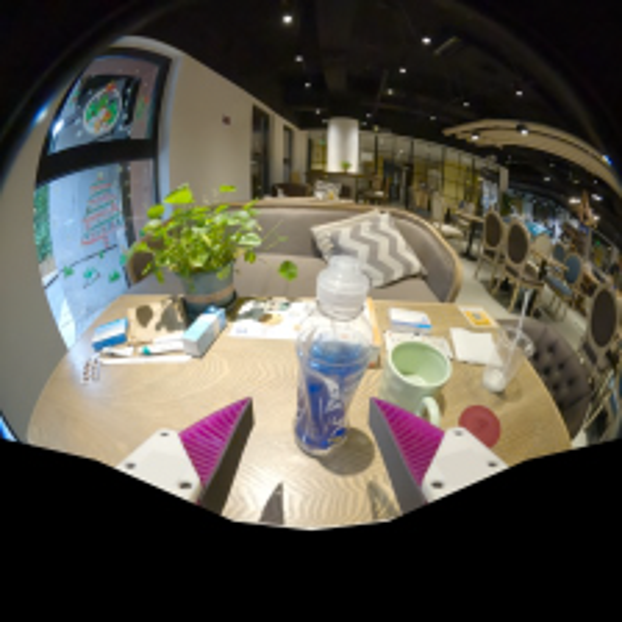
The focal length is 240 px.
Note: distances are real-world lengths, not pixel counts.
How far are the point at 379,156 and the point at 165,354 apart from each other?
6402 mm

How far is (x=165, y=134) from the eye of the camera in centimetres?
117.1

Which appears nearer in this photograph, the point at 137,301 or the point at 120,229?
the point at 137,301

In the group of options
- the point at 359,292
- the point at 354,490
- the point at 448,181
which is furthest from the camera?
the point at 448,181

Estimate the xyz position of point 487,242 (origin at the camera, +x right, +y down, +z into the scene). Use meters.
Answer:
(2.184, -0.834, 2.353)

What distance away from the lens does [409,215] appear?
1356 millimetres

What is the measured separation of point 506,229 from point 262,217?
251.8 centimetres

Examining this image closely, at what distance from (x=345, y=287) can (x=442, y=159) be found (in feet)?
22.332

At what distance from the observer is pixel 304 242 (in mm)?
1453

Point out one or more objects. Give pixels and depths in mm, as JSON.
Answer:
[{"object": "white cup", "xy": [495, 367], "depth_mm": 333}, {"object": "blue book", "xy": [112, 334], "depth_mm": 404}, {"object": "green cup", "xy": [417, 370], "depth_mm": 374}, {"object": "potted green plant", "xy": [195, 245], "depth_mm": 421}, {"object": "red saucer", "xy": [478, 426], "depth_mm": 285}, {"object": "round wooden table", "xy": [167, 390], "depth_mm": 340}]

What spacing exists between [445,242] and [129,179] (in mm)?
2009

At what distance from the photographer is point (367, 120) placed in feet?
13.663

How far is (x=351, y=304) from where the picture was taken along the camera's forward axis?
18.1cm

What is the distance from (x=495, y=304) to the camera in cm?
214.8

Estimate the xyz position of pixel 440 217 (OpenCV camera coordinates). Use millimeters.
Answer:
(2055, -1477, 3316)

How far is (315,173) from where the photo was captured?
402.1 centimetres

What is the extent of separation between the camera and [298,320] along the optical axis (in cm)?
53.3

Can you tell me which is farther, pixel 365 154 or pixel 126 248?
pixel 365 154
